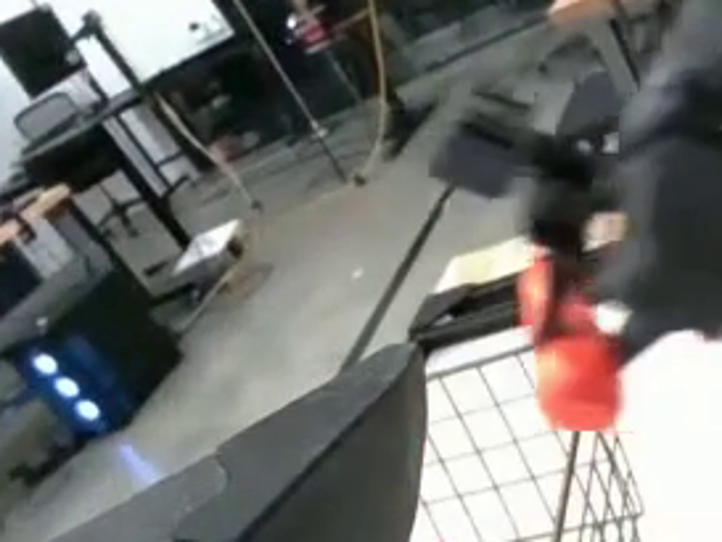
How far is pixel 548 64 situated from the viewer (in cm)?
463.9

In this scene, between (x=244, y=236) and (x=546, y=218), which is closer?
(x=546, y=218)

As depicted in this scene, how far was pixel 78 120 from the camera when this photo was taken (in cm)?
431.4

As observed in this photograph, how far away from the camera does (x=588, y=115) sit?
2296mm

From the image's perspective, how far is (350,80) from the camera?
483.2 cm

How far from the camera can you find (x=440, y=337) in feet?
2.778

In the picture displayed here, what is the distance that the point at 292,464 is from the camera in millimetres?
77

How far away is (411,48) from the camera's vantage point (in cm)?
482.4

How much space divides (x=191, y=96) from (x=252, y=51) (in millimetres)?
497

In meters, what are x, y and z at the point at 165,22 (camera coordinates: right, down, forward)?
(-0.956, -1.266, 4.636)

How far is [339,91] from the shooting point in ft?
15.982

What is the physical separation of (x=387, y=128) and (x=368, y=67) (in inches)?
18.19

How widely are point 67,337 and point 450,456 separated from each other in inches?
121.52

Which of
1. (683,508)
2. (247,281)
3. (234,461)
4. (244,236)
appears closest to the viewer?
(234,461)

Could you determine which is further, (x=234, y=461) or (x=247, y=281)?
(x=247, y=281)

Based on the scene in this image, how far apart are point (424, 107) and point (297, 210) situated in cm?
97.3

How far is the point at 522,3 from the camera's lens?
449.9cm

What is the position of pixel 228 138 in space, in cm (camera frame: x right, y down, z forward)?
(-72.0, -76.2, 518.7)

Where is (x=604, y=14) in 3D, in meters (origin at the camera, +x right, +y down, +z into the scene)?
(0.557, -0.595, 1.897)

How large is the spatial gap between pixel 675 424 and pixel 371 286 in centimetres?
289.4

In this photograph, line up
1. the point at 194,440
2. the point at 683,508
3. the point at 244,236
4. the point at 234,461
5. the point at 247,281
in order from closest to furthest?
the point at 234,461 → the point at 683,508 → the point at 194,440 → the point at 247,281 → the point at 244,236

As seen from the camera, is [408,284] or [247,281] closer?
[408,284]

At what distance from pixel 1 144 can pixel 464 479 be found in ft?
15.880
